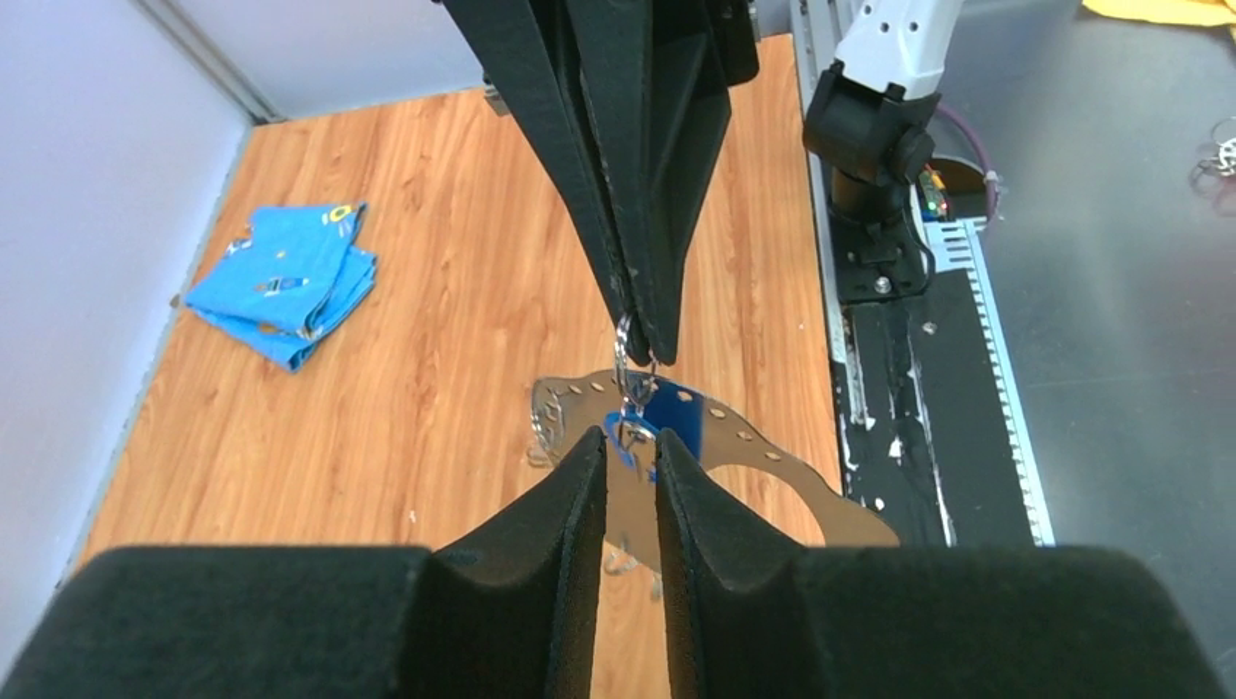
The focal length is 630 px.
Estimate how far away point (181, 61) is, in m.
0.773
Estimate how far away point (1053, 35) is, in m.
0.604
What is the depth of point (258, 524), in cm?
56.9
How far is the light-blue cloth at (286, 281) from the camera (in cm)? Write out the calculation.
True size ≈ 18.7 cm
Edge pixels: (239, 340), (348, 206)
Size in pixels = √((348 - 239)² + (340 - 206)²) = 173 px
Distance from the camera = focal length · true size / size in pixels = 630 · 18.7 / 173 = 68.1 cm
